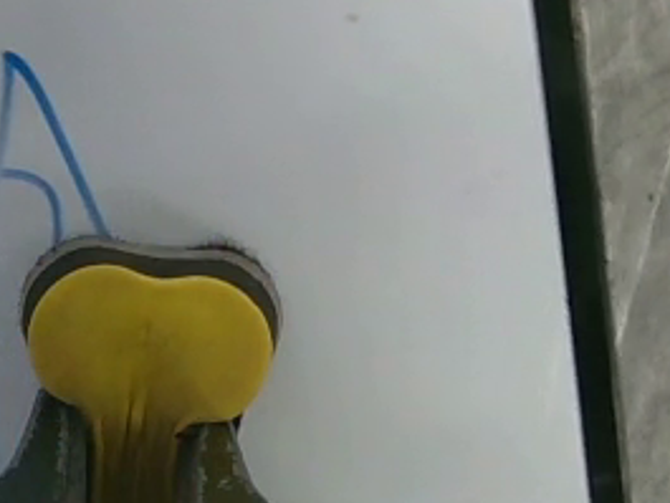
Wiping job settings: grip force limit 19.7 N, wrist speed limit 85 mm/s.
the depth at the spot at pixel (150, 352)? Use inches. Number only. 5.0
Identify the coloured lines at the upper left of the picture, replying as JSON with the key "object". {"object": "blue marker lines"}
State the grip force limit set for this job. The grip force limit is 19.7 N.
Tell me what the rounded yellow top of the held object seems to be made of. It seems to be made of smooth plastic or a similar molded material.
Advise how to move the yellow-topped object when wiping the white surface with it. Keep its dark underside flat on the surface and sweep it over the marks with light, even pressure.
